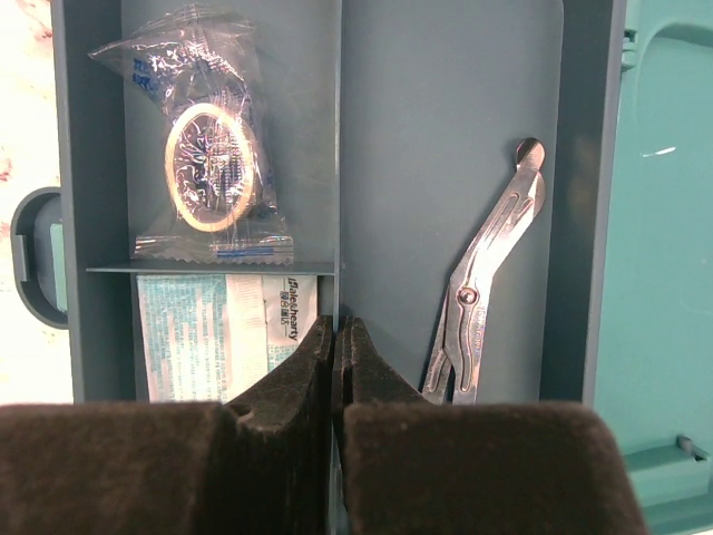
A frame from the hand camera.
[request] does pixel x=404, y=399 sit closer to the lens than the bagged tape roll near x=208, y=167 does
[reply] Yes.
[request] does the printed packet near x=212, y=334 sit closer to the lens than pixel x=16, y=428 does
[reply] No.
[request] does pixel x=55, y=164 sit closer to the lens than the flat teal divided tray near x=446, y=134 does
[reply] No.
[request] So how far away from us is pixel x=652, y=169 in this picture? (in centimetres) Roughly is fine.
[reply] 18 cm.
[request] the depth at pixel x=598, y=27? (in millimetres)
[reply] 131 mm.
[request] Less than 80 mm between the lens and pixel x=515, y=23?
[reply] No.
